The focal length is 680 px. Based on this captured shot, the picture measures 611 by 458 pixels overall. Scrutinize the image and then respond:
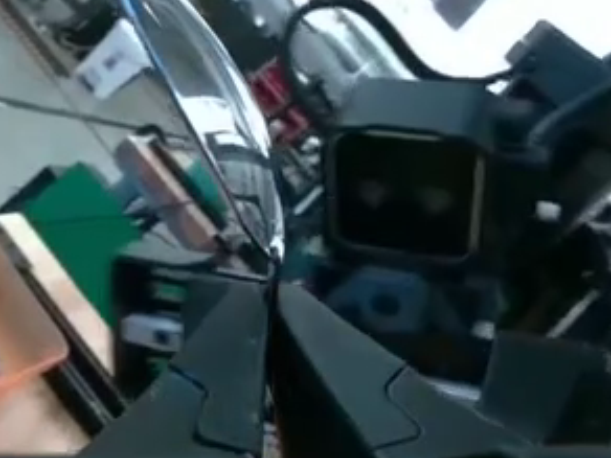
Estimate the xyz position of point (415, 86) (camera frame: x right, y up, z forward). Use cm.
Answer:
(3.4, 4.5, 22.0)

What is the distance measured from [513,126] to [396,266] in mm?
56

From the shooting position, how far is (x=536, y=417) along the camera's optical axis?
17.6 centimetres

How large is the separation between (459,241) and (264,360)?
0.473 ft

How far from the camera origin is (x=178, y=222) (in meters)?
1.681

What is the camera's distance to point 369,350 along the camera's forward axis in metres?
0.082

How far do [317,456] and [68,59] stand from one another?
19.033 ft

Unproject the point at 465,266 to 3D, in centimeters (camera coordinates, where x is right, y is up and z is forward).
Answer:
(4.8, -1.1, 21.8)

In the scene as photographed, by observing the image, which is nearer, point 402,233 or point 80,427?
point 402,233

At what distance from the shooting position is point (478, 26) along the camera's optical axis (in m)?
4.661

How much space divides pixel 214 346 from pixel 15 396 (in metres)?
0.523

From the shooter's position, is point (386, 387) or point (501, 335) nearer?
point (386, 387)

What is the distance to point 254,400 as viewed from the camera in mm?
68

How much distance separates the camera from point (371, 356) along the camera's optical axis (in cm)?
8.0

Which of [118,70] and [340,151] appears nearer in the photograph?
[340,151]

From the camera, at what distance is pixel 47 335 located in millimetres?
519

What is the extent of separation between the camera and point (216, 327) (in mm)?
86

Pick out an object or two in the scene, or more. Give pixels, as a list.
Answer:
- spoon (185,88)
